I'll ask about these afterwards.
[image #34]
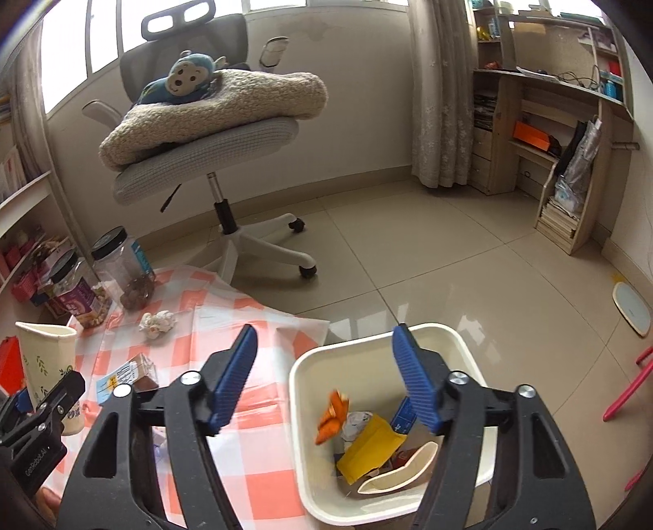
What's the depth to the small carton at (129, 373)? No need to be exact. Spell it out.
Two hundred fifty-seven millimetres.
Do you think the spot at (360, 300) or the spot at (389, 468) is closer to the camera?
The spot at (389, 468).
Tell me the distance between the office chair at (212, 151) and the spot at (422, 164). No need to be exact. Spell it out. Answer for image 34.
One thousand forty-seven millimetres.
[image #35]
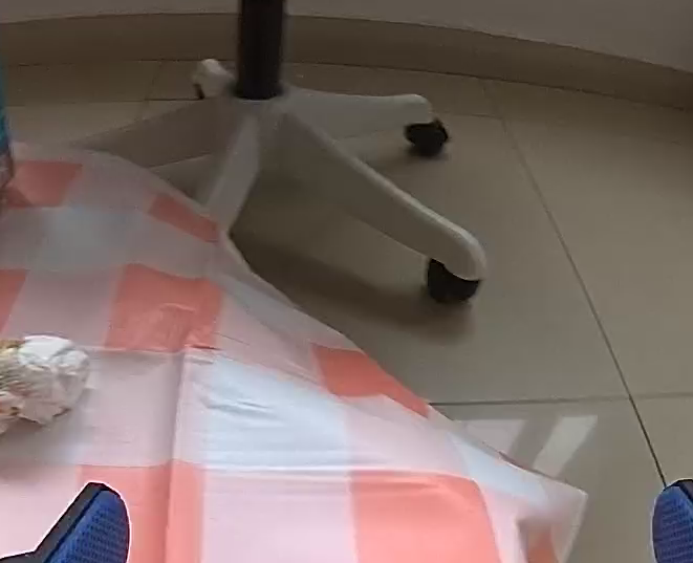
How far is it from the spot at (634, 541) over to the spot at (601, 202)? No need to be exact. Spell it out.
Five hundred forty-one millimetres.
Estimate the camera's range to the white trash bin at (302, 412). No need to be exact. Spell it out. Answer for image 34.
Two hundred fifty-seven millimetres.
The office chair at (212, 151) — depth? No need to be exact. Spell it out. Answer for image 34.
Four hundred twenty-seven millimetres.
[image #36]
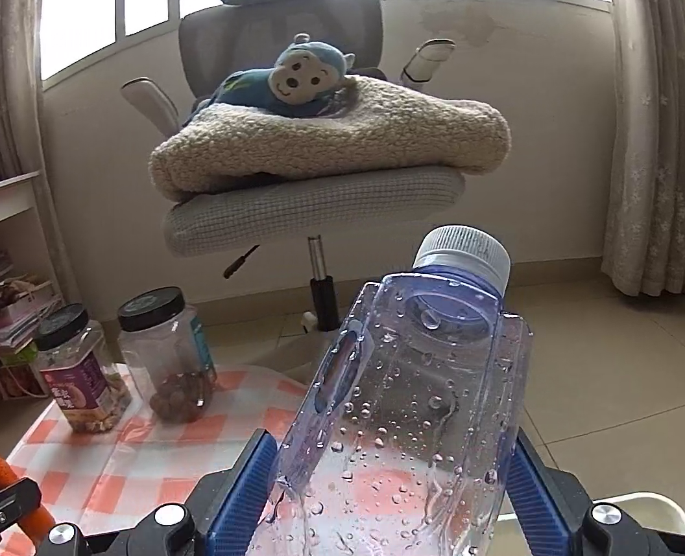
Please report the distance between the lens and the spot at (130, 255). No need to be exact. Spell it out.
One thousand two hundred ninety-five millimetres.
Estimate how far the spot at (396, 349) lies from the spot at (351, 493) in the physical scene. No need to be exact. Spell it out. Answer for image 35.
Four hundred twelve millimetres.
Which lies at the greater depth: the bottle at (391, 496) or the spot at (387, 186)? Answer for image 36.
The spot at (387, 186).
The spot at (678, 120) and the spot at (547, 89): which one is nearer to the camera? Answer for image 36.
The spot at (678, 120).
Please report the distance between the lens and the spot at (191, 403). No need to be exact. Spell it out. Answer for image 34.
Sixty-one millimetres.
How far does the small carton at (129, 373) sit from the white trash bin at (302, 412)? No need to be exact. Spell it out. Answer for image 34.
Two hundred sixty millimetres.
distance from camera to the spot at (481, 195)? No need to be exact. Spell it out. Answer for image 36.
One thousand two hundred fifty-two millimetres.
